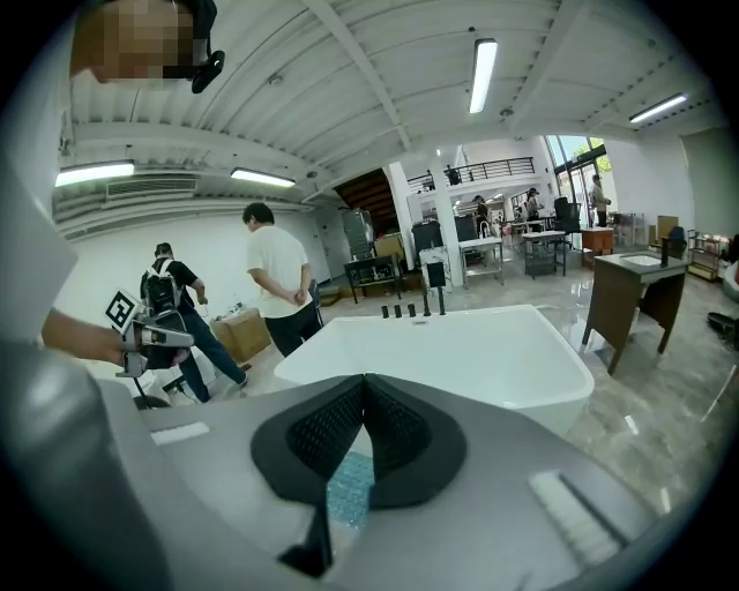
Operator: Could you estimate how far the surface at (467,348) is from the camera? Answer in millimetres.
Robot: 1136 millimetres
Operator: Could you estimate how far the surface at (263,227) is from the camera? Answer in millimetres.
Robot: 1276 millimetres
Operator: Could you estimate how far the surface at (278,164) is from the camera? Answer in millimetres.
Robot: 2748 millimetres
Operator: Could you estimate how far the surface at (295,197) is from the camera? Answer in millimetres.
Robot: 4533 millimetres
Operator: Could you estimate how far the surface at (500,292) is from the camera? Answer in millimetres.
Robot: 2684 millimetres
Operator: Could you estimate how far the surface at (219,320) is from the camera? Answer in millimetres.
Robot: 2656 millimetres
